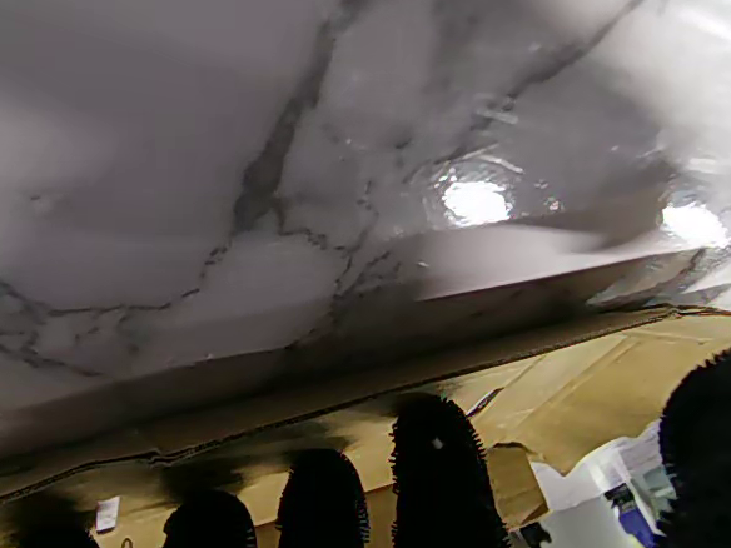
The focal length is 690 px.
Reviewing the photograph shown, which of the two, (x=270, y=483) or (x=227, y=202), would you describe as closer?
(x=227, y=202)

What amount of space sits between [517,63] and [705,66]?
32 millimetres

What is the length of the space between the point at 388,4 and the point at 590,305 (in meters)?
0.117

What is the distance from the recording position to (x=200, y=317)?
0.307 ft

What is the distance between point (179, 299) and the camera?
0.087 metres

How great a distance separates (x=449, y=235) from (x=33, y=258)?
0.058m

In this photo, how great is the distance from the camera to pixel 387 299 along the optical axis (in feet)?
0.375

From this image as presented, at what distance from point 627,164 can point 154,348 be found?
0.247ft

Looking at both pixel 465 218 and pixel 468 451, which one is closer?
pixel 465 218

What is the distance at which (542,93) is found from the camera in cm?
8.2

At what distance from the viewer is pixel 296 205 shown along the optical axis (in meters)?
0.080

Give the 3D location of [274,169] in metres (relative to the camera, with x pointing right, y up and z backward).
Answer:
(-0.010, 0.011, -0.073)

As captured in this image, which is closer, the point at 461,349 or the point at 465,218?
the point at 465,218

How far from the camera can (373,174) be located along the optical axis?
0.082m

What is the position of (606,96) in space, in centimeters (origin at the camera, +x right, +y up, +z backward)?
(2.9, 2.2, -8.8)

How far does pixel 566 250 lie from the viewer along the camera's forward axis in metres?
0.127

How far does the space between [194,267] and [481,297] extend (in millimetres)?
64

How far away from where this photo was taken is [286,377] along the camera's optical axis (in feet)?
0.384

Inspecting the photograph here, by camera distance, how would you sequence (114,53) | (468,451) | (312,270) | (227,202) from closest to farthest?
(114,53) → (227,202) → (312,270) → (468,451)

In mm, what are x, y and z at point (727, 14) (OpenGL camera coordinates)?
(42, 30, -84)

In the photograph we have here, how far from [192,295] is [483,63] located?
0.149ft

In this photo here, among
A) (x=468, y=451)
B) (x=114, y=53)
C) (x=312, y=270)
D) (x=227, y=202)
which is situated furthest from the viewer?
(x=468, y=451)

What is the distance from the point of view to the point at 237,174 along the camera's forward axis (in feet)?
0.233
